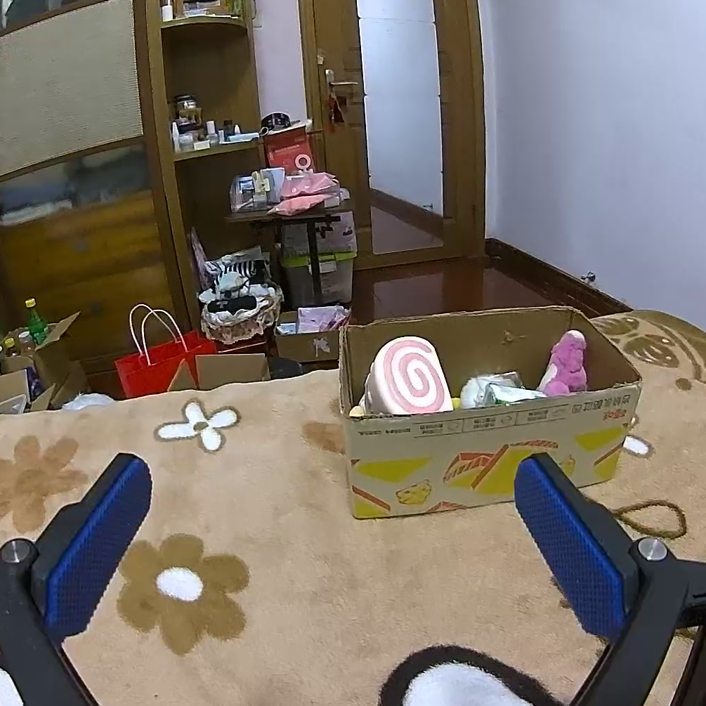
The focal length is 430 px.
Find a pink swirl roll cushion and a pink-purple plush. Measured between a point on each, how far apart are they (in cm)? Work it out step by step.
Pink swirl roll cushion: at (410, 376), depth ≈ 31.2 cm
Pink-purple plush: at (568, 362), depth ≈ 36.1 cm
Gap across the image ≈ 16.2 cm
Depth gap = 36.1 − 31.2 = 4.9 cm
Distance = √(gap across the image² + depth gap²) = √(16.2² + 4.9²) = 16.9 cm
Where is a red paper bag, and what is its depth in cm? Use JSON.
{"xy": [157, 362], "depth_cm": 89.4}
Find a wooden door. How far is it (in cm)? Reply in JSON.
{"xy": [396, 85], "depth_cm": 185.0}
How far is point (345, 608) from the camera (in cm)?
26.1
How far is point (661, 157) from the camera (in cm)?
108.3
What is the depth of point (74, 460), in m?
0.41
